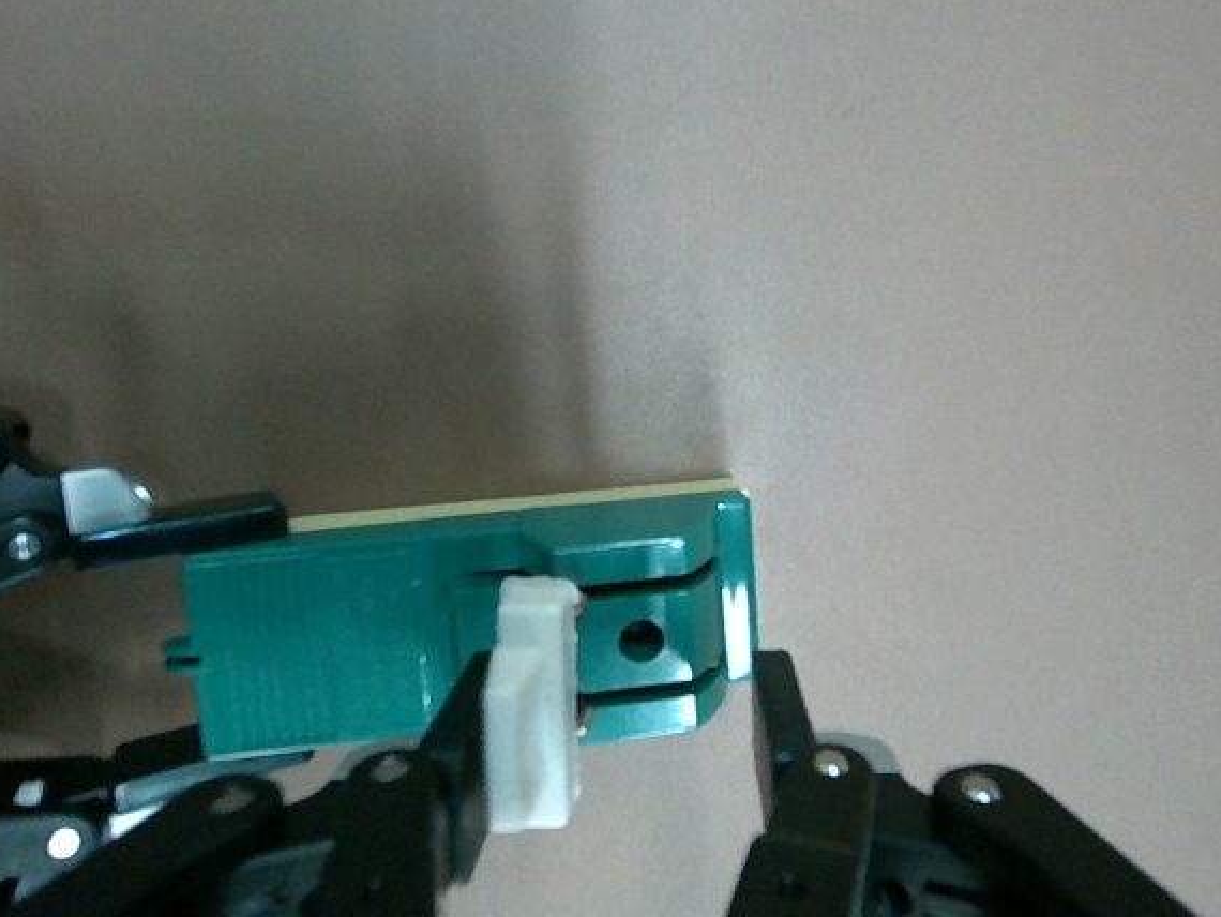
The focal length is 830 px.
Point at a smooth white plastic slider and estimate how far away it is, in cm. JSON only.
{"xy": [534, 669], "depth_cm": 13.8}
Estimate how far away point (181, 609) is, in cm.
19.1
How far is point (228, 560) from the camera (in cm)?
16.7
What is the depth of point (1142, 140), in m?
0.221
